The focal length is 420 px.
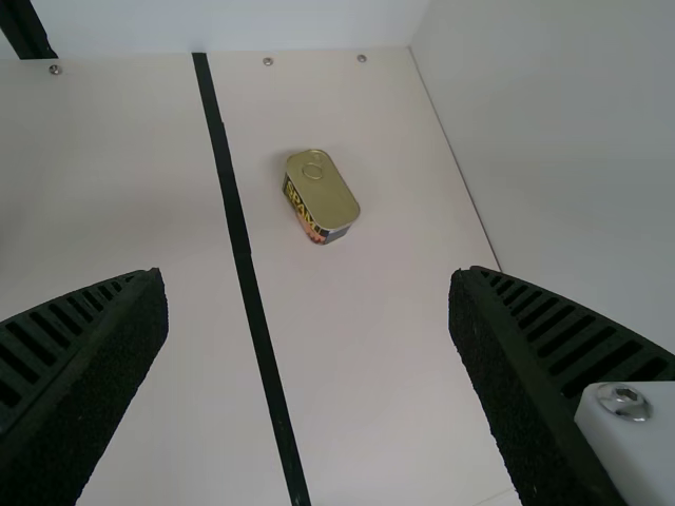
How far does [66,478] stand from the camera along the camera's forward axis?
0.227 feet

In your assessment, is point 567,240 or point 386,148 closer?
point 567,240

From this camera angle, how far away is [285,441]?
39.6 centimetres

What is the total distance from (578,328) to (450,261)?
1.453ft

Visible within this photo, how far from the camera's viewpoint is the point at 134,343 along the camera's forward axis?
0.096 meters

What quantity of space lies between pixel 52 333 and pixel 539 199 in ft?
1.568

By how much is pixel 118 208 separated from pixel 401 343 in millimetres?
342

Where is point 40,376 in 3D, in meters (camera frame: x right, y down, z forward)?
(-0.052, 0.022, 0.071)

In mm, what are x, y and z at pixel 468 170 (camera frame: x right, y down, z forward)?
(178, -112, 564)

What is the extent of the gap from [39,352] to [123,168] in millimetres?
442

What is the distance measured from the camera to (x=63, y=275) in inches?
16.03

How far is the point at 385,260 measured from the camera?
0.494m

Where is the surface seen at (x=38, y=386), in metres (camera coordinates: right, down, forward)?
(-0.050, 0.023, 0.069)

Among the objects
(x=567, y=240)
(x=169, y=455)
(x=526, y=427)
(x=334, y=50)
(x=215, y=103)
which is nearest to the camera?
(x=526, y=427)

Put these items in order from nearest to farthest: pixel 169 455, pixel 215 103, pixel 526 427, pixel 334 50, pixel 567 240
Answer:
1. pixel 526 427
2. pixel 169 455
3. pixel 567 240
4. pixel 215 103
5. pixel 334 50

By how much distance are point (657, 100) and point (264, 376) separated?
0.422 metres

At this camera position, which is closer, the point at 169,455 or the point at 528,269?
the point at 169,455

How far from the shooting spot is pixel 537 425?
0.217 feet

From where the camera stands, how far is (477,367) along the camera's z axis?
0.095 metres

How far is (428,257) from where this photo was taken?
1.675ft

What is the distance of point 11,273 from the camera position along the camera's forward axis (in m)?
0.397

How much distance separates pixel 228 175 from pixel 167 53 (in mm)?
197
